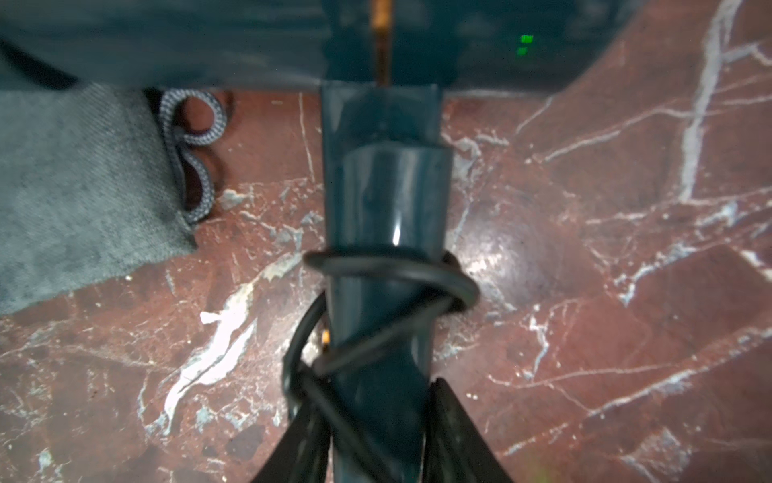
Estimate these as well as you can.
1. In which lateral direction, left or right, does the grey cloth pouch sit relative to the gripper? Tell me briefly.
For the grey cloth pouch, it's left.
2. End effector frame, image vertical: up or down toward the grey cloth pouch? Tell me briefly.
Nudge it up.
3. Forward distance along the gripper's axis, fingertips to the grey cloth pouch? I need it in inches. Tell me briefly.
About 0.9 in.
